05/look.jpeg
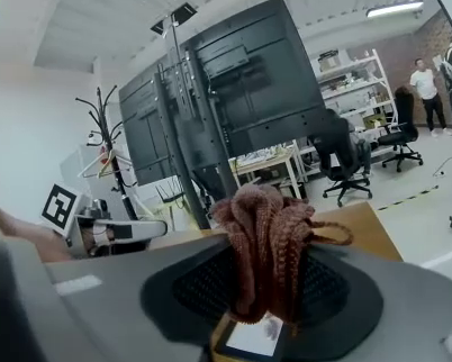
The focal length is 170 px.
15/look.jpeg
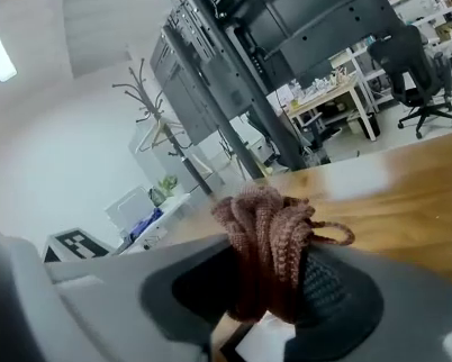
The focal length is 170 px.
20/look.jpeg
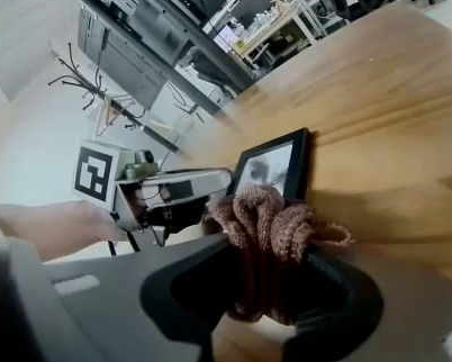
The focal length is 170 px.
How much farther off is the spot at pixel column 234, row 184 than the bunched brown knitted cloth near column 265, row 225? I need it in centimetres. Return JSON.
{"value_cm": 15}
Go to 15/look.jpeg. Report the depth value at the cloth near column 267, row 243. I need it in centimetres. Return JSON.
{"value_cm": 10}
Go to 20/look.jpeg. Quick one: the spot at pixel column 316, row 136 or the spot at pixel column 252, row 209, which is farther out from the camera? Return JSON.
{"value": "spot at pixel column 316, row 136"}
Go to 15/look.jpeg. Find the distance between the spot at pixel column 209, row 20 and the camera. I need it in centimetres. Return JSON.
{"value_cm": 40}
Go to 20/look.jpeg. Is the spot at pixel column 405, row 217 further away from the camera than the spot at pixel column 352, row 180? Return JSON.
{"value": false}
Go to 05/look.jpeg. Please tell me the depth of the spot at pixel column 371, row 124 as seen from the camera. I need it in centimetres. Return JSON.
{"value_cm": 216}
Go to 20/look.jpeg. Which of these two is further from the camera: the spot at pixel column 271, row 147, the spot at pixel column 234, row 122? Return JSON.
{"value": "spot at pixel column 234, row 122"}
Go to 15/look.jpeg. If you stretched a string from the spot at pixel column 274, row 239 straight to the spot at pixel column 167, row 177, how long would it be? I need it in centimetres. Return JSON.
{"value_cm": 132}
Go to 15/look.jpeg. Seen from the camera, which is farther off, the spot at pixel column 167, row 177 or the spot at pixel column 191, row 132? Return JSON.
{"value": "spot at pixel column 167, row 177"}
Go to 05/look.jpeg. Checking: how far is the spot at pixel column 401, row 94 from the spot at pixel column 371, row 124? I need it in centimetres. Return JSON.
{"value_cm": 86}
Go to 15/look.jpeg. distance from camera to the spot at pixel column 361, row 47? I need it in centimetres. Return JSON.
{"value_cm": 155}
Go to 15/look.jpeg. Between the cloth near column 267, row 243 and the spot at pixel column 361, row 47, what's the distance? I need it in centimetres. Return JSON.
{"value_cm": 320}
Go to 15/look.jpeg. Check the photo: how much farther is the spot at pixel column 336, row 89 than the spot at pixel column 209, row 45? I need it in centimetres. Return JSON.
{"value_cm": 94}
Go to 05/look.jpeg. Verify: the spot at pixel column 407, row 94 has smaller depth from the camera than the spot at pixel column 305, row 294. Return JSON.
{"value": false}
